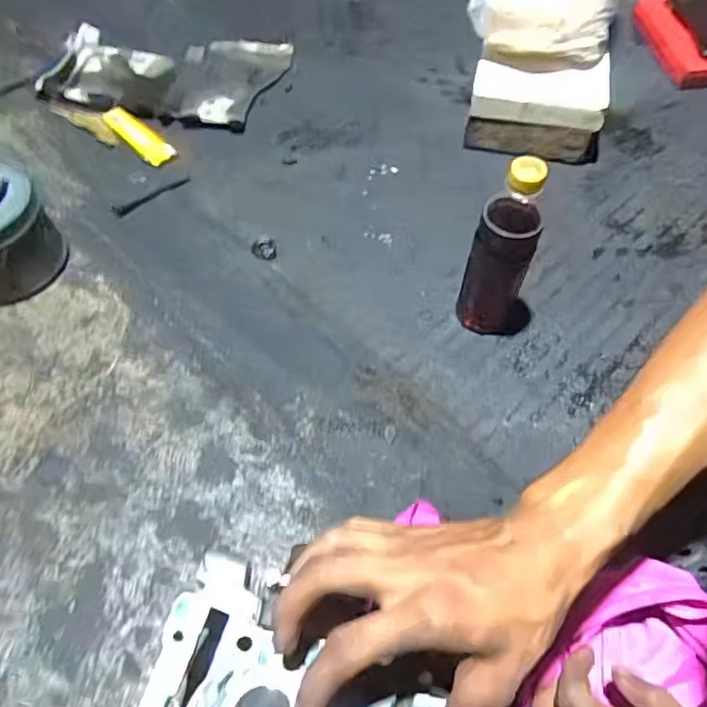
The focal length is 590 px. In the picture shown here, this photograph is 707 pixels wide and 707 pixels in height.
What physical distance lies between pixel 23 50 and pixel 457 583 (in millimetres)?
1030

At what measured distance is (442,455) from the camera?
52.4cm

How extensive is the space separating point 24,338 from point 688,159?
0.793 meters

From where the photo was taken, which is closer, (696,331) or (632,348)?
(696,331)

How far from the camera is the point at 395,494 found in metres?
0.489

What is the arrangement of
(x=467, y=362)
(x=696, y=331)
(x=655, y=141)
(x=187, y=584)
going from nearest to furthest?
1. (x=696, y=331)
2. (x=187, y=584)
3. (x=467, y=362)
4. (x=655, y=141)

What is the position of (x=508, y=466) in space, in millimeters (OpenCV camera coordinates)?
(140, 102, 528)

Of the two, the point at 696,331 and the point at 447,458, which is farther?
the point at 447,458

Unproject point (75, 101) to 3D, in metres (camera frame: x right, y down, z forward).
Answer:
(-0.370, -0.336, 0.779)

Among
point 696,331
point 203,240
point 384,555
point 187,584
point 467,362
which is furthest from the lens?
point 203,240

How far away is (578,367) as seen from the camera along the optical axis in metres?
0.588

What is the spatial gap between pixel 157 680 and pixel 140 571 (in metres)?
0.135

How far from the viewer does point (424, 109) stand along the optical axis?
79.5 centimetres

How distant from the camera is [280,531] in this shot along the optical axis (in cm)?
45.3

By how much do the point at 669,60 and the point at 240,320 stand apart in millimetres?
705

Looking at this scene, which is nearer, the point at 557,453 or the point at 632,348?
the point at 557,453

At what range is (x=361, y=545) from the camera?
29.4 cm

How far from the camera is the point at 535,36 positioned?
2.183ft

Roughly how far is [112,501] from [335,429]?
0.625 ft

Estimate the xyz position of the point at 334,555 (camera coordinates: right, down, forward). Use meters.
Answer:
(-0.009, 0.099, 0.288)

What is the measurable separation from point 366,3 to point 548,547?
0.995m

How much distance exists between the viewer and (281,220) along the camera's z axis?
2.238 ft

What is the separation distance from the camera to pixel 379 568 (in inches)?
11.12
